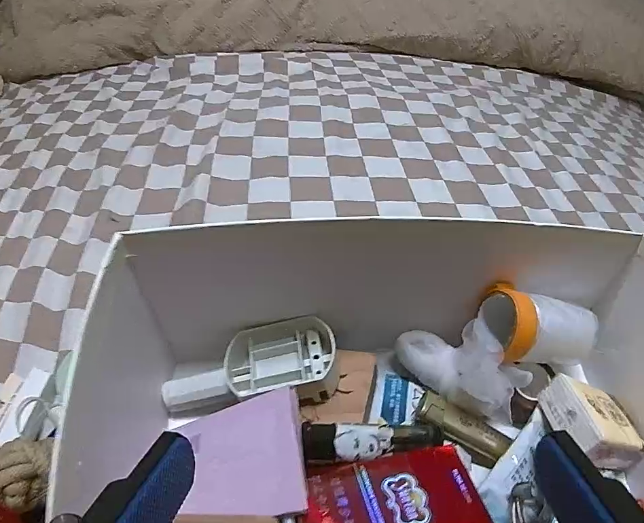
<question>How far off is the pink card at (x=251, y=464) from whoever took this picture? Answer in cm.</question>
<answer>17.8 centimetres</answer>
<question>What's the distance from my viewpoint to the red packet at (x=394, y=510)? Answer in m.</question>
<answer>0.162 metres</answer>
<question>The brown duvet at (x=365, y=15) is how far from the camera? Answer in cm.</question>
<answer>67.7 centimetres</answer>
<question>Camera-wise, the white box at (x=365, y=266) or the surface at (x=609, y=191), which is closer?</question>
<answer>the white box at (x=365, y=266)</answer>
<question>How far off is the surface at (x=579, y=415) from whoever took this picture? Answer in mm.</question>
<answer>183 millimetres</answer>
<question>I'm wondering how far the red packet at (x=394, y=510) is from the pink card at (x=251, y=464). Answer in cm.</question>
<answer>7.1 centimetres</answer>
